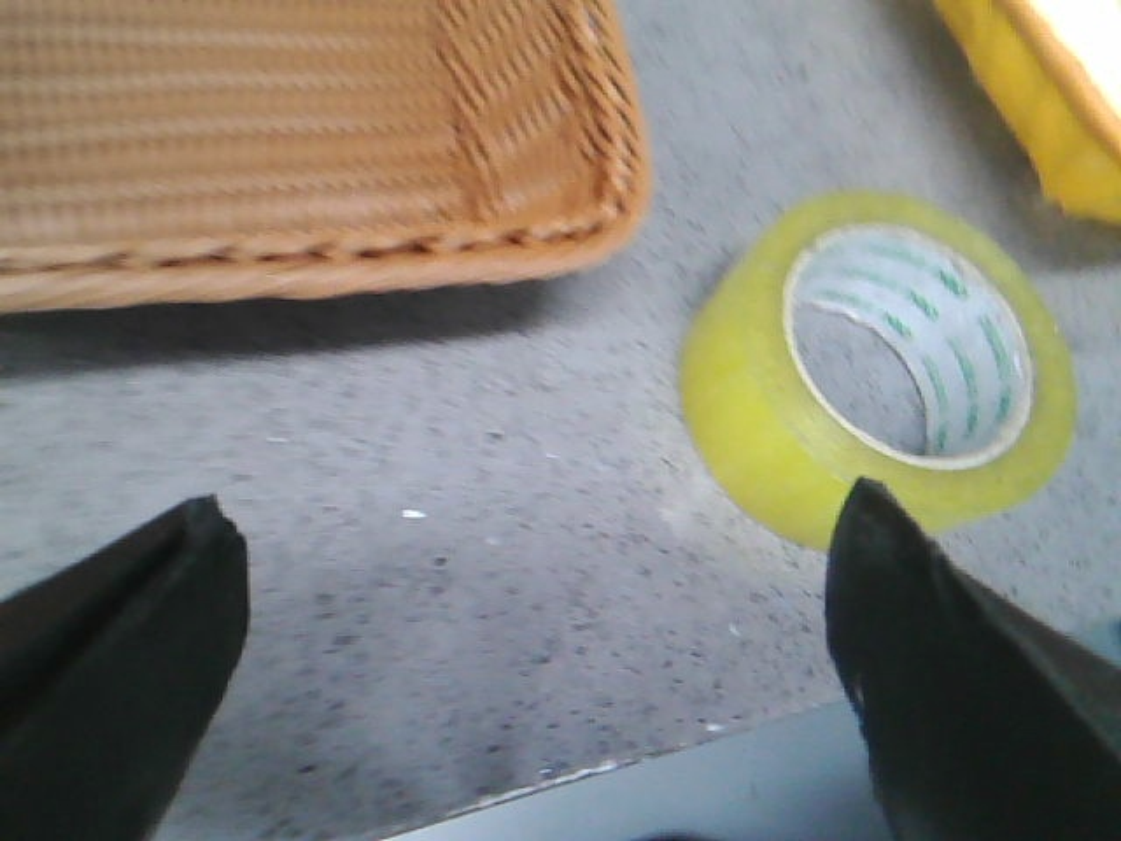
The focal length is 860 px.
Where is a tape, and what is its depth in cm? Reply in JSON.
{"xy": [888, 263], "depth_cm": 28.6}
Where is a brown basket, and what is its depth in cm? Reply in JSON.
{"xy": [207, 149], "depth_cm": 26.7}
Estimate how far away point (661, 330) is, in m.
0.293
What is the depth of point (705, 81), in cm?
34.6
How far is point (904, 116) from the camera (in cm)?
36.6
